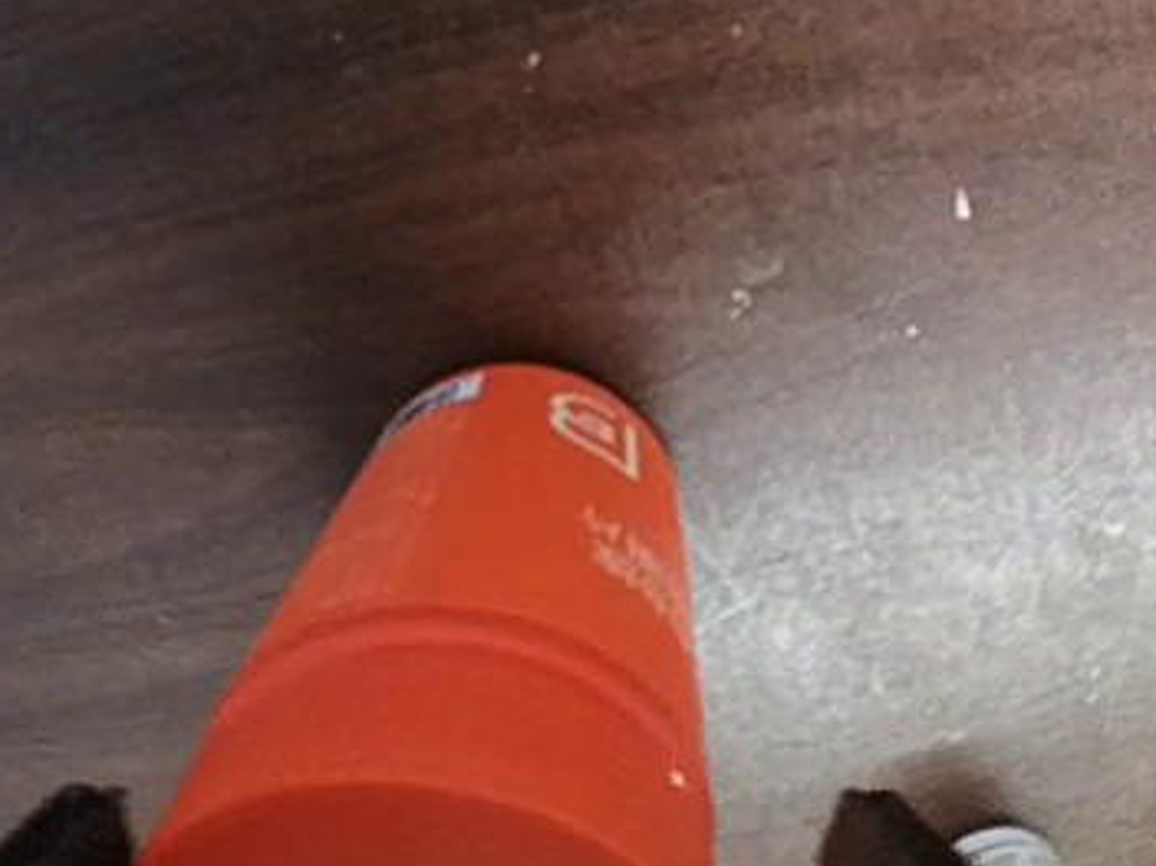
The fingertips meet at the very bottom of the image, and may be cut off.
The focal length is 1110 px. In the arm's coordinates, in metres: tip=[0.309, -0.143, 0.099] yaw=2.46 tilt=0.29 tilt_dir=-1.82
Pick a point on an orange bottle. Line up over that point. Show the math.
Orange bottle: at (436, 834)
Going straight down, the gripper lands at: (483, 858)
Offset right in the image ~ -0.001 m
Offset up in the image ~ 0.016 m
Image right, in the arm's axes = (cos(yaw), sin(yaw)) = (cos(2.46), sin(2.46)) = (-0.777, 0.630)
Image up, in the arm's axes = (-sin(yaw), cos(yaw)) = (-0.630, -0.777)
Move = offset right * image right + offset up * image up = -0.001 * (-0.777, 0.630) + 0.016 * (-0.630, -0.777) = (-0.009, -0.013) m
Target = tip + move = (0.309, -0.143) + (-0.009, -0.013) = (0.300, -0.156) m
Length of the move = sqrt((-0.009)**2 + (-0.013)**2) = 0.016 m
Lined up to begin with (within 0.02 m)? 0.016 < 0.02, so yes
